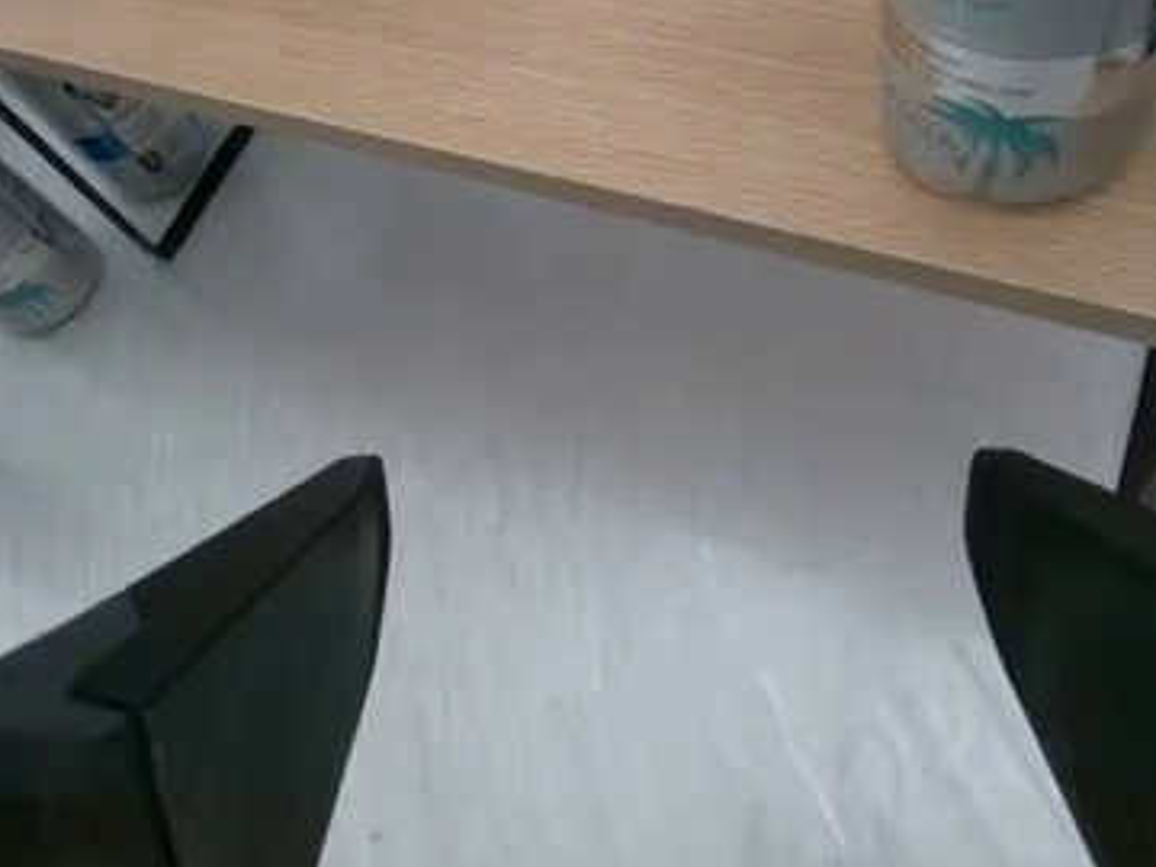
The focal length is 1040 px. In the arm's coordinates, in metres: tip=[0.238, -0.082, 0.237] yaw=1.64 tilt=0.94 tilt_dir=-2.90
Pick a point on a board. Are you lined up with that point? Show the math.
Board: at (621, 27)
Where the gripper would land if lowered straight down: (798, 833)
Gap right in the image ≈ -0.019 m
Gap up in the image ≈ 0.176 m
Image right, in the arm's axes = (cos(yaw), sin(yaw)) = (cos(1.64), sin(1.64)) = (-0.069, 0.998)
Image up, in the arm's axes = (-sin(yaw), cos(yaw)) = (-0.998, -0.069)
Move = gap right * image right + gap up * image up = -0.019 * (-0.069, 0.998) + 0.176 * (-0.998, -0.069) = (-0.174, -0.031) m
Target = tip + move = (0.238, -0.082) + (-0.174, -0.031) = (0.064, -0.113) m
Distance to move = sqrt((-0.174)^2 + (-0.031)^2) = 0.177 m
Lined up (within 0.02 m)? 0.177 >= 0.02, so no
